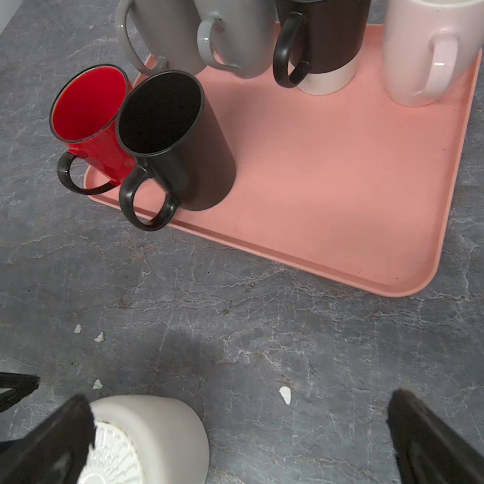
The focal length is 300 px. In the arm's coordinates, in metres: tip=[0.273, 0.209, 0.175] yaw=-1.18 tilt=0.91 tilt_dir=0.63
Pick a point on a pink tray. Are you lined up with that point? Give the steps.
Pink tray: pixel (338, 201)
Spot straight below the gripper: (295, 392)
Gap right in the picture ≈ 0.052 m
Gap up in the picture ≈ 0.153 m
Picture right, in the arm's axes = (cos(yaw), sin(yaw)) = (cos(-1.18), sin(-1.18)) = (0.381, -0.925)
Picture up, in the arm's axes = (-sin(yaw), cos(yaw)) = (0.925, 0.381)
Move = gap right × picture right + gap up × picture up = 0.052 × (0.381, -0.925) + 0.153 × (0.925, 0.381) = (0.161, 0.010) m
New position = tip + move = (0.273, 0.209) + (0.161, 0.010) = (0.434, 0.219) m
Distance to move = √(0.161² + 0.010²) = 0.161 m
Lined up (within 0.02 m)? 0.161 ≥ 0.02, so no
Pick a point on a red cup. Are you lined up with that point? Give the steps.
Red cup: pixel (88, 102)
Spot straight below the gripper: (295, 392)
Gap right in the picture ≈ -0.194 m
Gap up in the picture ≈ 0.268 m
Picture right, in the arm's axes = (cos(yaw), sin(yaw)) = (cos(-1.18), sin(-1.18)) = (0.381, -0.925)
Picture up, in the arm's axes = (-sin(yaw), cos(yaw)) = (0.925, 0.381)
Move = gap right × picture right + gap up × picture up = -0.194 × (0.381, -0.925) + 0.268 × (0.925, 0.381) = (0.174, 0.282) m
New position = tip + move = (0.273, 0.209) + (0.174, 0.282) = (0.447, 0.491) m
Distance to move = √(0.174² + 0.282²) = 0.331 m
Lined up (within 0.02 m)? 0.331 ≥ 0.02, so no
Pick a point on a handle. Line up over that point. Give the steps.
Handle: pixel (288, 80)
Spot straight below the gripper: (295, 392)
Gap right in the picture ≈ 0.020 m (as if seen from straight overhead; perspective puts the point's pixel left of the landing spot)
Gap up in the picture ≈ 0.240 m
Picture right, in the arm's axes = (cos(yaw), sin(yaw)) = (cos(-1.18), sin(-1.18)) = (0.381, -0.925)
Picture up, in the arm's axes = (-sin(yaw), cos(yaw)) = (0.925, 0.381)
Move = gap right × picture right + gap up × picture up = 0.020 × (0.381, -0.925) + 0.240 × (0.925, 0.381) = (0.230, 0.073) m
New position = tip + move = (0.273, 0.209) + (0.230, 0.073) = (0.503, 0.282) m
Distance to move = √(0.230² + 0.073²) = 0.241 m
Lined up before moving (within 0.02 m)? 0.241 ≥ 0.02, so no
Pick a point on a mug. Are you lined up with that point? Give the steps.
Mug: pixel (167, 126)
Spot straight below the gripper: (295, 392)
Gap right in the picture ≈ -0.099 m
Gap up in the picture ≈ 0.222 m
Picture right, in the arm's axes = (cos(yaw), sin(yaw)) = (cos(-1.18), sin(-1.18)) = (0.381, -0.925)
Picture up, in the arm's axes = (-sin(yaw), cos(yaw)) = (0.925, 0.381)
Move = gap right × picture right + gap up × picture up = -0.099 × (0.381, -0.925) + 0.222 × (0.925, 0.381) = (0.168, 0.176) m
New position = tip + move = (0.273, 0.209) + (0.168, 0.176) = (0.441, 0.385) m
Distance to move = √(0.168² + 0.176²) = 0.243 m
Lined up (within 0.02 m)? 0.243 ≥ 0.02, so no
